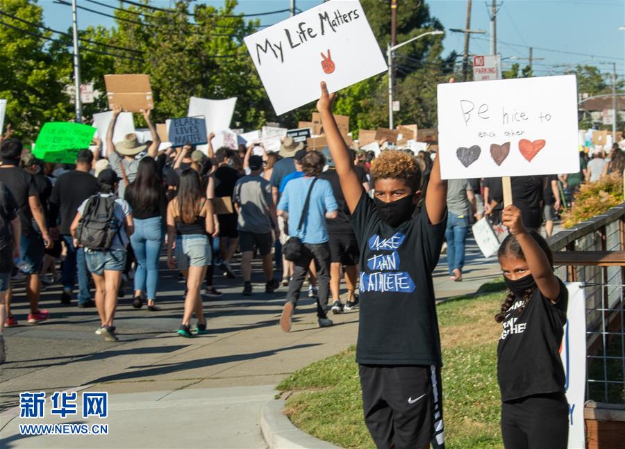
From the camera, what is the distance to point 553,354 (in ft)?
13.2

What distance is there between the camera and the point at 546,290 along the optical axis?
395cm

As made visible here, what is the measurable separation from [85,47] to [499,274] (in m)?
34.9

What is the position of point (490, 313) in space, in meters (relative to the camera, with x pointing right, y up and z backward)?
(1.91, -0.95, -9.71)

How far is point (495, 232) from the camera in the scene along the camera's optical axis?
12367mm

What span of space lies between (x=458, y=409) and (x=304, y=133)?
50.2 feet

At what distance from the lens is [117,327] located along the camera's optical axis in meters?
10.4

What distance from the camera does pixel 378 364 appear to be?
4078 mm

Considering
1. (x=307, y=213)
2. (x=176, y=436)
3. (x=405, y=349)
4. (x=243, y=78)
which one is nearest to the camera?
(x=405, y=349)

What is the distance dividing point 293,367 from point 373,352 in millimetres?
4196

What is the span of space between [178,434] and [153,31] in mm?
34779

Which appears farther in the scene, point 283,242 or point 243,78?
point 243,78

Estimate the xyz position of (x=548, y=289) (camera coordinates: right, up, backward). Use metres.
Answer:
(1.03, -0.28, -3.95)

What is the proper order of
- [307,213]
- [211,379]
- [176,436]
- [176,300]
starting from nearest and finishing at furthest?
[176,436] < [211,379] < [307,213] < [176,300]

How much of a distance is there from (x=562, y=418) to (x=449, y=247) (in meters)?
9.97

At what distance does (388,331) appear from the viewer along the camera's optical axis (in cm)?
406

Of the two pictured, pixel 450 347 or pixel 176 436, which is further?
pixel 450 347

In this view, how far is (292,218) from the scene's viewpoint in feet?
33.4

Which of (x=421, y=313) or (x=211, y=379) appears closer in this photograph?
(x=421, y=313)

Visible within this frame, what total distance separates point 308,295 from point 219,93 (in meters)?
28.1

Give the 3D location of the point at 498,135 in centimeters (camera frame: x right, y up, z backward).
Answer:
(89, 42, -432)

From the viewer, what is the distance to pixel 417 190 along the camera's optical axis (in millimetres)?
4207

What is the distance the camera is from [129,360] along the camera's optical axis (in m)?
8.79
